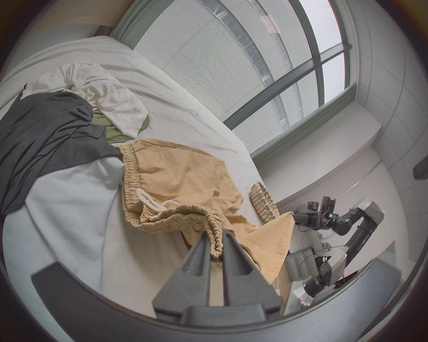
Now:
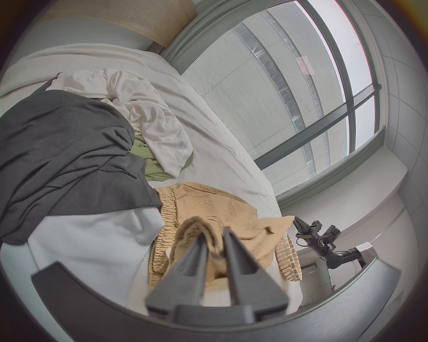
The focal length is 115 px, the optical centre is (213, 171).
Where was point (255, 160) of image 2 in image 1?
[225, 120]
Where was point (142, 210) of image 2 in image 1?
[105, 159]
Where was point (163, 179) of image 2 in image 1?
[123, 140]
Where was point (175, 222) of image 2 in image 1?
[136, 167]
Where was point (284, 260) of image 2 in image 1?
[259, 204]
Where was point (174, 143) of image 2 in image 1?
[128, 110]
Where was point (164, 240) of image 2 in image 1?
[130, 181]
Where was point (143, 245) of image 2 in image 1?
[112, 189]
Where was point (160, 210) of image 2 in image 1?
[121, 159]
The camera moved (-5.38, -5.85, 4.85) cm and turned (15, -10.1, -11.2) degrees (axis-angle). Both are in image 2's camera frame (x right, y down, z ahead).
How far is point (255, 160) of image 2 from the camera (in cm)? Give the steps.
Same point in image 1: (225, 120)
Lens distortion: small
With the camera's turn undone = (225, 120) rotated by (-15, 10.1, 11.2) degrees = (251, 157)
Parallax in x = 251 - 255 = -4 px, too small to triangulate
Depth ≈ 150.0 cm
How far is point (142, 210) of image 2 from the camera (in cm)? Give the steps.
Same point in image 1: (105, 159)
Lens distortion: too large to triangulate
Depth ≈ 13.3 cm
